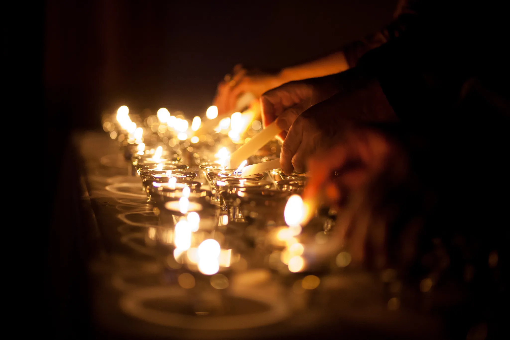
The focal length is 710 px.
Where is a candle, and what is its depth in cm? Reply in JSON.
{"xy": [254, 145], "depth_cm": 83.6}
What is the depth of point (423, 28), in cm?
87.0
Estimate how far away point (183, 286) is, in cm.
55.0
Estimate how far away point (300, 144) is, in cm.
79.2
